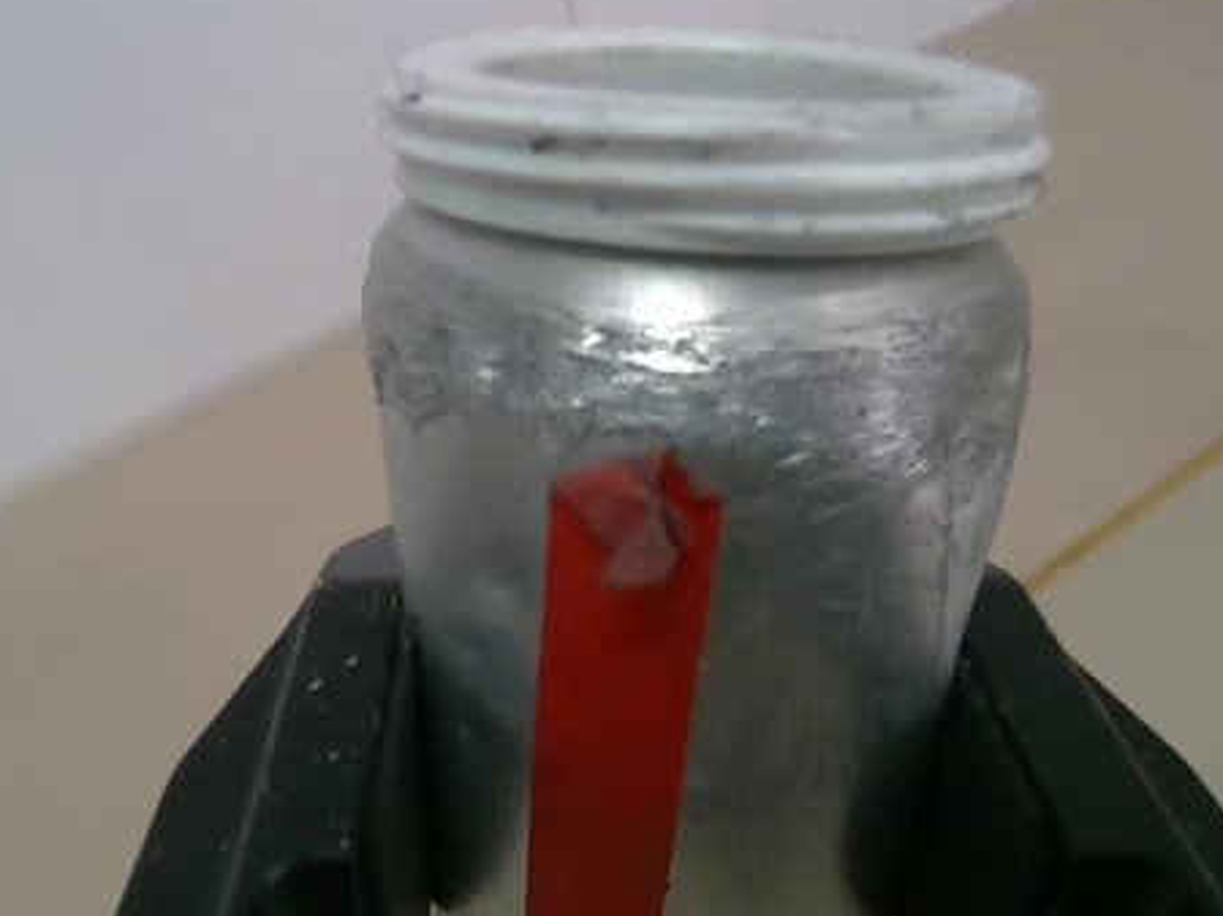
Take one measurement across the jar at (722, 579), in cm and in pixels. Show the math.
Actual size ≈ 3.6 cm
Edge pixels: (397, 549), (968, 603)
Apparent size = √((968 - 397)² + (603 - 549)²) = 574 px
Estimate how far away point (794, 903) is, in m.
0.071
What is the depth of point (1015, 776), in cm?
6.4
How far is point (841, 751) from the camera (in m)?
0.065
